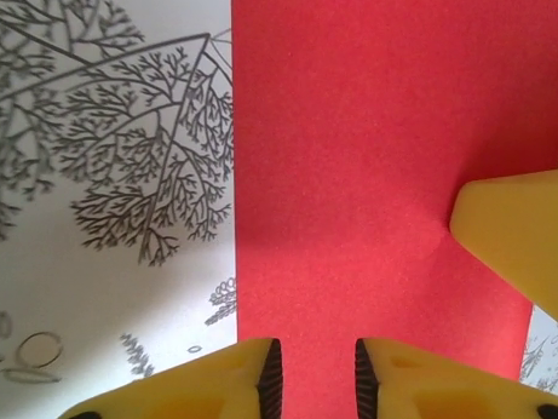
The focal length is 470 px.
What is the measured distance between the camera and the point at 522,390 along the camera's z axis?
0.07 meters

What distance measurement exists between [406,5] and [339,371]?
0.352ft

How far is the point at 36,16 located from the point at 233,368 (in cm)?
6.5

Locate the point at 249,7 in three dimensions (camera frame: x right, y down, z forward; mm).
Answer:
(-6, -42, 97)

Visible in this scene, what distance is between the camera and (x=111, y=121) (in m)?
0.09

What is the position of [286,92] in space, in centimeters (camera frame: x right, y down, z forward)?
(0.2, -2.7, 10.7)

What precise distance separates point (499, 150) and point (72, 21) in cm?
13.7

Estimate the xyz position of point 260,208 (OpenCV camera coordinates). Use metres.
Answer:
(-0.004, 0.000, 0.113)

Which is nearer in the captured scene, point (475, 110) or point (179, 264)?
point (179, 264)

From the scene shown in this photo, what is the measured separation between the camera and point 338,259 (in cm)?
13.2

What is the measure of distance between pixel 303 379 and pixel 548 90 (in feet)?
0.44

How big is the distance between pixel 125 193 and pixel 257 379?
4.3 centimetres

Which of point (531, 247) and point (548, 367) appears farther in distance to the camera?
point (548, 367)

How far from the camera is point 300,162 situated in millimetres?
116

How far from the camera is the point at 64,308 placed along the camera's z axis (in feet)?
0.30

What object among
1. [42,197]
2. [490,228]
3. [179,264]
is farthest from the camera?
[490,228]

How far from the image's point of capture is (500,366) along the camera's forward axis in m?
0.20

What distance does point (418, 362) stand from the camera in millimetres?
78

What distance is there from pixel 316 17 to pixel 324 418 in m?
0.12

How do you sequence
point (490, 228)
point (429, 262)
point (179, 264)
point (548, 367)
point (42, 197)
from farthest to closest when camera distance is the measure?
point (548, 367) → point (429, 262) → point (490, 228) → point (179, 264) → point (42, 197)

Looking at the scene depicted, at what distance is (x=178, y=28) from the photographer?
0.295ft

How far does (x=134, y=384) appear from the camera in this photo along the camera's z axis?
7.4 centimetres
